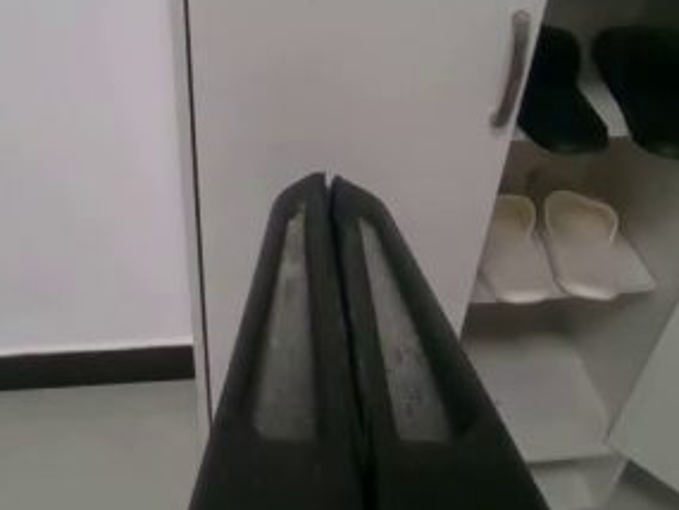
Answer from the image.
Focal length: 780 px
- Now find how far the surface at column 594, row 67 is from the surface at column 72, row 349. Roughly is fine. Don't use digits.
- seven hundred sixty-seven millimetres
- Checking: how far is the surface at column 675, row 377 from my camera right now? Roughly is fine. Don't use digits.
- eight hundred sixty-nine millimetres
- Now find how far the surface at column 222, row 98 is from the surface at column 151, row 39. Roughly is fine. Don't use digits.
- three hundred sixteen millimetres
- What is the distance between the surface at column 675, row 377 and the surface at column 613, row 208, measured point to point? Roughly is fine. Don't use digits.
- two hundred seven millimetres
